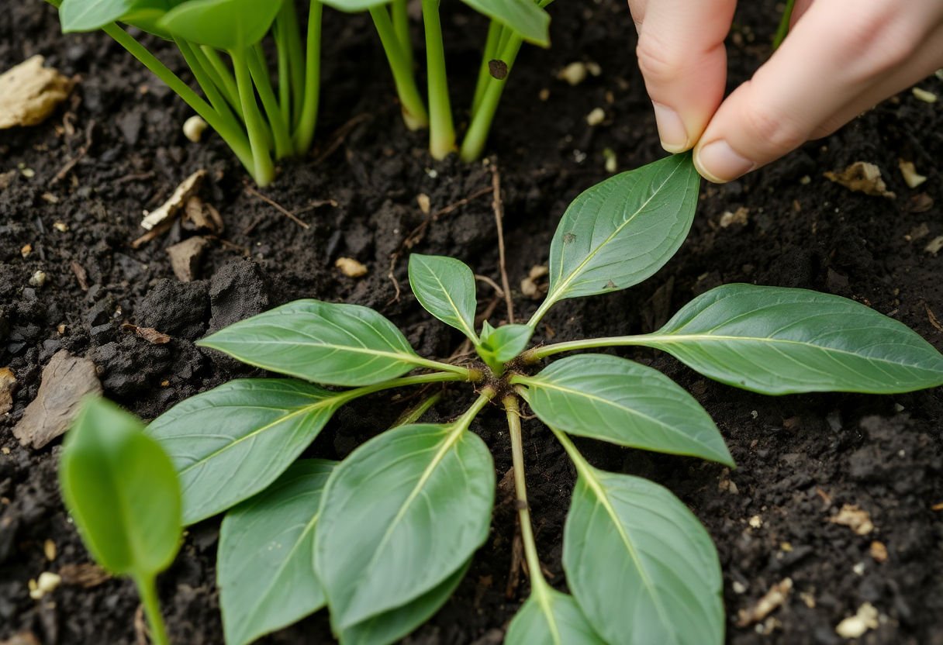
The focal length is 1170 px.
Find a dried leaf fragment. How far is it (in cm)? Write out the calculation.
Position in the image: (862, 179)
Edge pixels: (826, 171), (895, 195)
Span in the image = √((895 − 826)² + (195 − 171)²) = 73 px
True span ≈ 1.6 cm
Distance from the camera = focal length × true span ÷ span in the image = 1170 × 1.6 ÷ 73 = 25.6 cm
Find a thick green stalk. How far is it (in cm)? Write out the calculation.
Position in the image: (184, 94)
Edge pixels: (105, 25), (253, 164)
Span in the image = √((253 − 105)² + (164 − 25)²) = 203 px
True span ≈ 4.2 cm
Distance from the camera = focal length × true span ÷ span in the image = 1170 × 4.2 ÷ 203 = 24.2 cm
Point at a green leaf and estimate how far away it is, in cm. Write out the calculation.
Position in the image: (319, 343)
Edge pixels: (199, 341), (422, 360)
Span in the image = √((422 − 199)² + (360 − 341)²) = 224 px
True span ≈ 4.1 cm
Distance from the camera = focal length × true span ÷ span in the image = 1170 × 4.1 ÷ 224 = 21.4 cm
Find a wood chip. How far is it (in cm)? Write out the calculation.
Position in the image: (56, 399)
Edge pixels: (25, 446), (85, 358)
Span in the image = √((85 − 25)² + (446 − 358)²) = 107 px
True span ≈ 2.0 cm
Distance from the camera = focal length × true span ÷ span in the image = 1170 × 2.0 ÷ 107 = 21.9 cm
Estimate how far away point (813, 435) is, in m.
0.218
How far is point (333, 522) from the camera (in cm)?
19.2
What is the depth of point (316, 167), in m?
0.270
